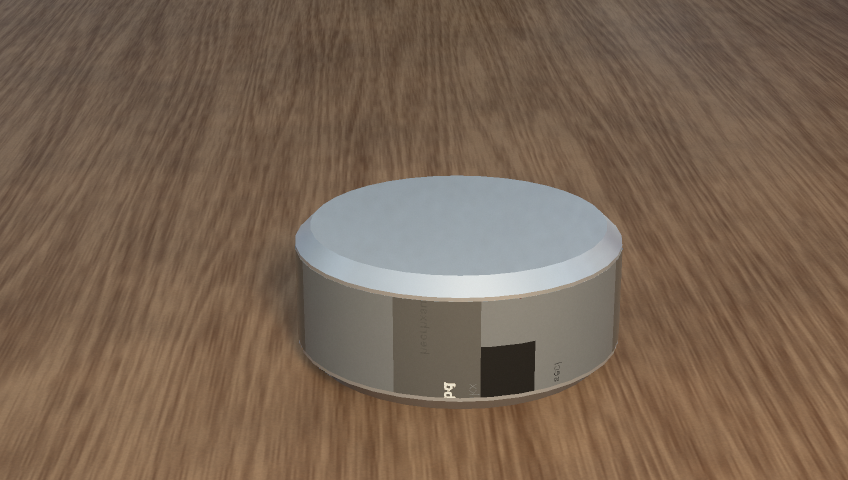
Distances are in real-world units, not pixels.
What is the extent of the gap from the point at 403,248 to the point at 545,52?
36.6 cm

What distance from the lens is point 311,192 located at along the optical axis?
20.59 inches

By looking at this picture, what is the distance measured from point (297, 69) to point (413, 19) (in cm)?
12.1

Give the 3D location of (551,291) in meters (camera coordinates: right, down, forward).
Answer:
(0.030, 0.012, 0.358)

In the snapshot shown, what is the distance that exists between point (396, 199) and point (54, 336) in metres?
0.10

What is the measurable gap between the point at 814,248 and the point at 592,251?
0.419 feet

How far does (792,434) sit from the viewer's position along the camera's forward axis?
0.35 metres

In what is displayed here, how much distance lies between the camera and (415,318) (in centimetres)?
35.5

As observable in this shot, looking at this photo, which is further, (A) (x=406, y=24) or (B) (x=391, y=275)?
(A) (x=406, y=24)

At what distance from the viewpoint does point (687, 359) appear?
0.39 m

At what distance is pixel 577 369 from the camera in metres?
0.37

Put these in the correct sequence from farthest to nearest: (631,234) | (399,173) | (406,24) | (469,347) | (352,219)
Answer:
(406,24) → (399,173) → (631,234) → (352,219) → (469,347)

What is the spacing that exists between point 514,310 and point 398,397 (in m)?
0.04

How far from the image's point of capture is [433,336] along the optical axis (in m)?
0.36

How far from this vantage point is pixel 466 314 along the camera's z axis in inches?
13.91

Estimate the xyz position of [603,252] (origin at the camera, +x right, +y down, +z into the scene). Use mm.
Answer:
(45, 3, 373)

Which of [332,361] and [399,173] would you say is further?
[399,173]

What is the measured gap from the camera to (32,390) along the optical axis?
37.7 centimetres

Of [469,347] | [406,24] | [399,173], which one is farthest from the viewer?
[406,24]

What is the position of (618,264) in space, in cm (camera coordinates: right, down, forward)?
(4.9, 0.6, 37.9)

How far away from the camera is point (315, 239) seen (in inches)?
14.88

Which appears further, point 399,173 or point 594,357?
point 399,173

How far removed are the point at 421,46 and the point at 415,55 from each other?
1.9 centimetres
